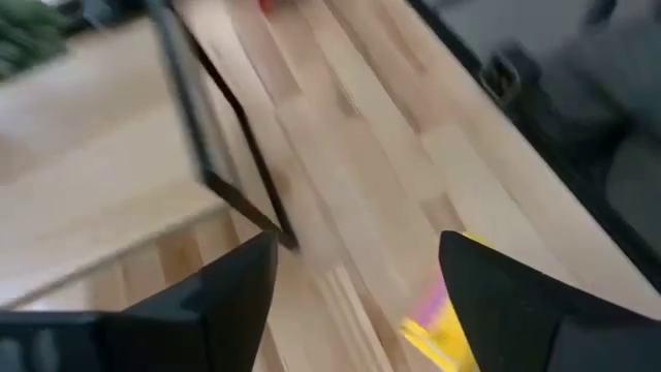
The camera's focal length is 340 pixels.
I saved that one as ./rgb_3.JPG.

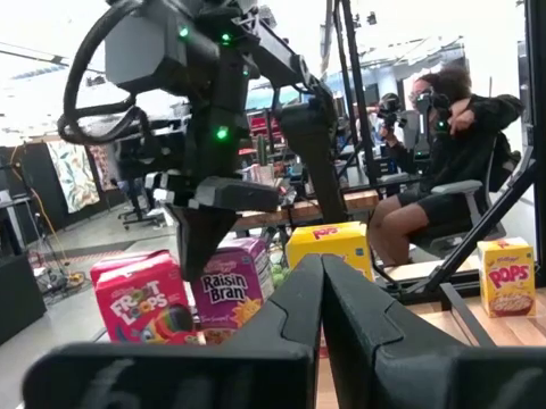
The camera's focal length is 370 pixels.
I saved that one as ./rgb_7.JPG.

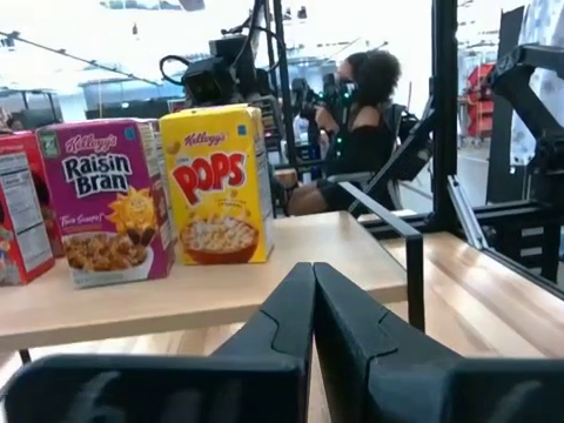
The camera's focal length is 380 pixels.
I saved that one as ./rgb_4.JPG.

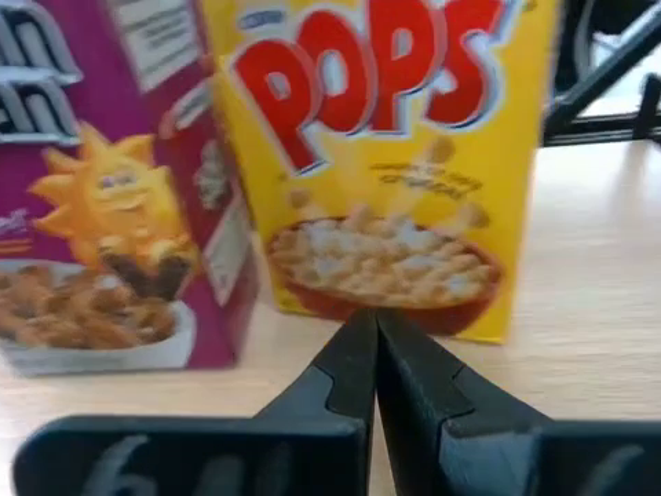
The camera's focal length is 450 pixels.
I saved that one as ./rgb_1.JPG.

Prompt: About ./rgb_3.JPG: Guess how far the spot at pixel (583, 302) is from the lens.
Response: The camera is 6.3 cm from the spot at pixel (583, 302).

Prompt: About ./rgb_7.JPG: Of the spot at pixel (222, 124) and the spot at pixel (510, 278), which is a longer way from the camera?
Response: The spot at pixel (510, 278).

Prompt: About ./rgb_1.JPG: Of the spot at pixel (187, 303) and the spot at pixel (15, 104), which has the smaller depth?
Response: The spot at pixel (15, 104), by the look of it.

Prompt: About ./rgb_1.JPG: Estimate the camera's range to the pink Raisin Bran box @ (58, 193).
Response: Depth: 10.2 cm.

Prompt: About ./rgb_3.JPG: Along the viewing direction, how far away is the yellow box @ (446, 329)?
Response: Roughly 18.2 cm.

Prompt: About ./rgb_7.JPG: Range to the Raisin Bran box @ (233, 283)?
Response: Somewhere near 35.5 cm.

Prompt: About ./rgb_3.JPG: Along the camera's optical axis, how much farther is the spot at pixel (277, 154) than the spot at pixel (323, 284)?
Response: The spot at pixel (277, 154) sits 6.9 cm further back.

